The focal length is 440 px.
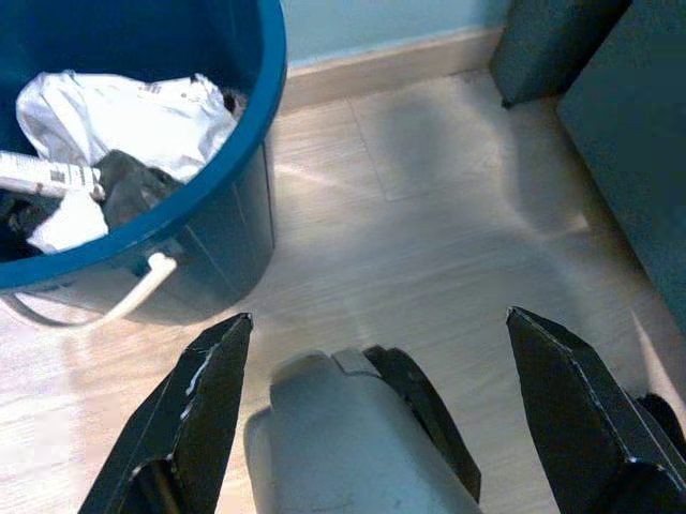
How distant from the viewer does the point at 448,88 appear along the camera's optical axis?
25.71 inches

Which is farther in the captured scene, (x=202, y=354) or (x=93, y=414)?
(x=93, y=414)

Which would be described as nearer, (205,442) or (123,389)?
(205,442)

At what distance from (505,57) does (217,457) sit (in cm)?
66.9

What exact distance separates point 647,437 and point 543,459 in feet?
0.096

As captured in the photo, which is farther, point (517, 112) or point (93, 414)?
point (517, 112)

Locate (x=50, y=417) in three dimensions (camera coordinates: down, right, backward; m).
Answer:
(0.173, -0.319, -0.476)

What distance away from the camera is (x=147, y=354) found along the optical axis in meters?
0.500

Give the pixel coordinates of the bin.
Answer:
[230, 203]

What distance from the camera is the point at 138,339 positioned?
1.660ft

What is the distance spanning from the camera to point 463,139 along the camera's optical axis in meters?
0.625

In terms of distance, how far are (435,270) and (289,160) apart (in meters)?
0.244

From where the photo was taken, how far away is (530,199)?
60.1cm

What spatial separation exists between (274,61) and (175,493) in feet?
0.857

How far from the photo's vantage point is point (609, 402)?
74 millimetres

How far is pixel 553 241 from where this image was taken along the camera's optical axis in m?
0.582

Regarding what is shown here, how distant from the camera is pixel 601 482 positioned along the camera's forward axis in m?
0.071

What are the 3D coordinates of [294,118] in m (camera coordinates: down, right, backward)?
(-0.197, -0.073, -0.622)
